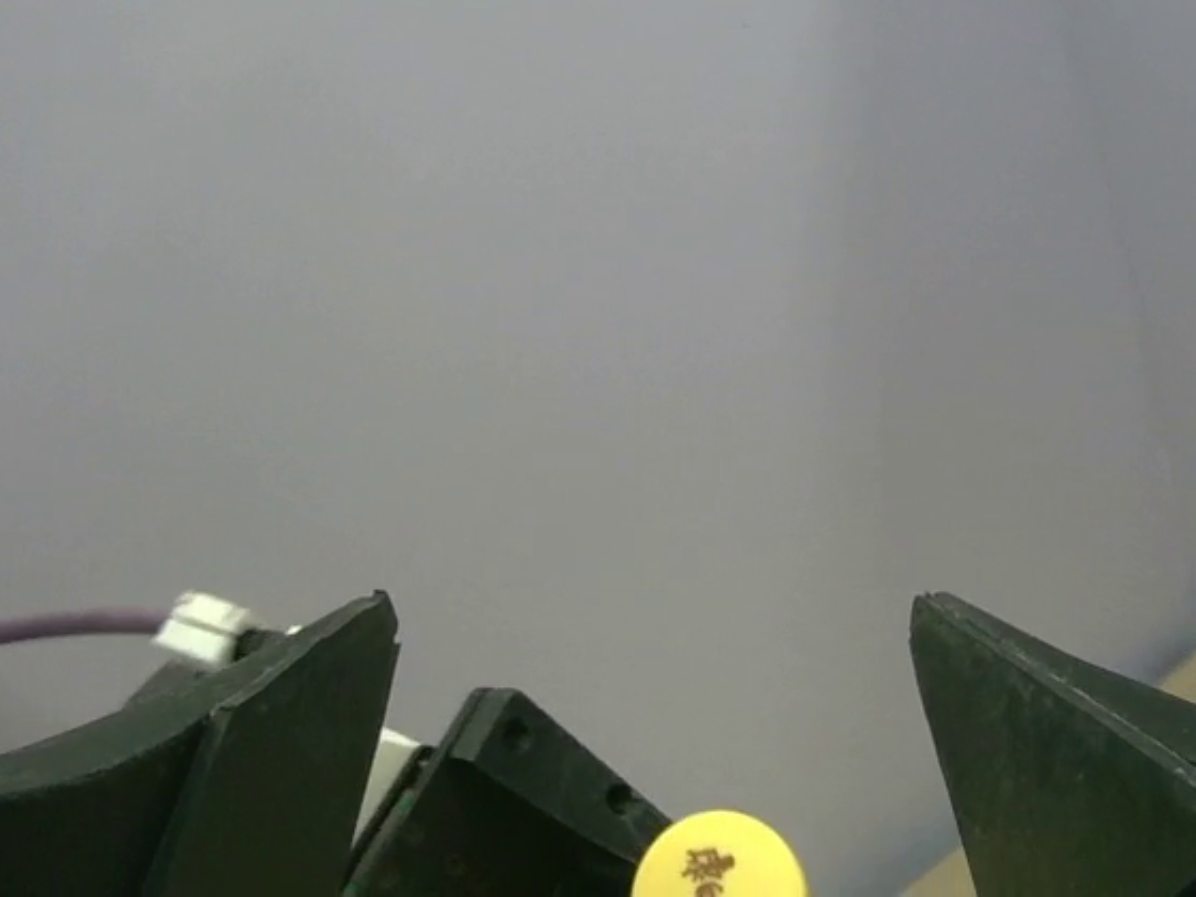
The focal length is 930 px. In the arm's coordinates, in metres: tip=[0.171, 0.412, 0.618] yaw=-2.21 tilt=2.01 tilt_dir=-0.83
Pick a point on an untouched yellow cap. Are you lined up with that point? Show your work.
Untouched yellow cap: pixel (716, 855)
Going straight down, the gripper lands at: (758, 865)
Gap right in the picture ≈ -0.007 m
Gap up in the picture ≈ 0.005 m
Picture right, in the arm's axes = (cos(yaw), sin(yaw)) = (cos(-2.21), sin(-2.21)) = (-0.597, -0.803)
Picture up, in the arm's axes = (-sin(yaw), cos(yaw)) = (0.803, -0.597)
Move = gap right × picture right + gap up × picture up = -0.007 × (-0.597, -0.803) + 0.005 × (0.803, -0.597) = (0.008, 0.003) m
Target = tip + move = (0.171, 0.412) + (0.008, 0.003) = (0.179, 0.415) m
Length of the move = √(0.008² + 0.003²) = 0.009 m
Lined up (within 0.02 m)? 0.009 < 0.02, so yes
